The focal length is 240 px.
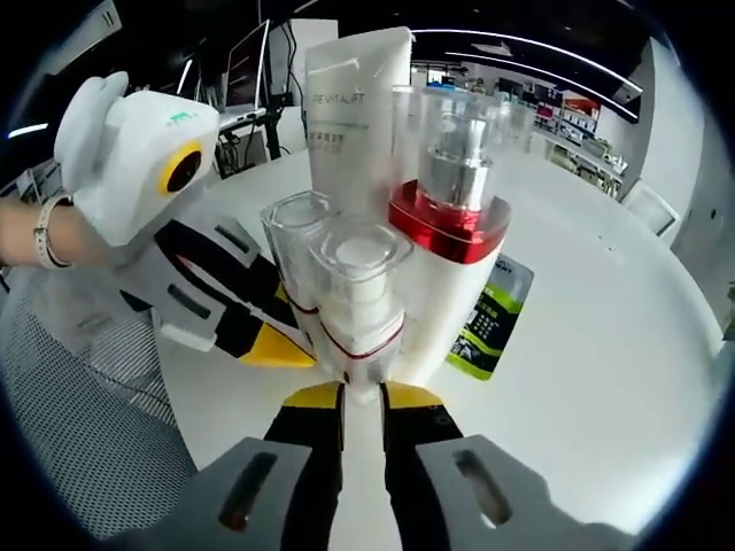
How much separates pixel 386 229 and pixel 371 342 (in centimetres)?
4.2

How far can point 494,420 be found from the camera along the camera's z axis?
12.8 cm

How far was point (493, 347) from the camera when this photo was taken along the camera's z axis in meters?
0.168

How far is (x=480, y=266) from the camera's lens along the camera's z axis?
0.074 metres

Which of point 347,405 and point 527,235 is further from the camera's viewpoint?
point 527,235

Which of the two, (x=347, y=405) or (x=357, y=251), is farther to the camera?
(x=347, y=405)

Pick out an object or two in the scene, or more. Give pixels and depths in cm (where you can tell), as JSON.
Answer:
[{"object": "clear-capped pump bottle", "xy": [362, 299]}, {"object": "red-collared bottle", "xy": [450, 218], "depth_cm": 6.9}, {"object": "bracelet", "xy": [41, 235]}]

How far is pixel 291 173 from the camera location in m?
0.429

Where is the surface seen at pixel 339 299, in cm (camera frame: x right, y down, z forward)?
(-0.8, 0.8, 7.7)

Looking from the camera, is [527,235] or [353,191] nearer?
[353,191]

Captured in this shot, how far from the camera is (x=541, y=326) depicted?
17.9cm

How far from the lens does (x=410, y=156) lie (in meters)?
0.075

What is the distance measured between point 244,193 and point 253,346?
0.361m

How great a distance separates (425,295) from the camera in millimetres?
83

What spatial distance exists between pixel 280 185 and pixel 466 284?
0.397 meters

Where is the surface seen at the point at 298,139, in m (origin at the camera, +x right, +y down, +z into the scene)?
(-0.573, -1.168, 1.791)

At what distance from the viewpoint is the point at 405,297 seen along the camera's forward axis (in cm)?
8.8

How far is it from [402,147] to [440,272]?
45mm
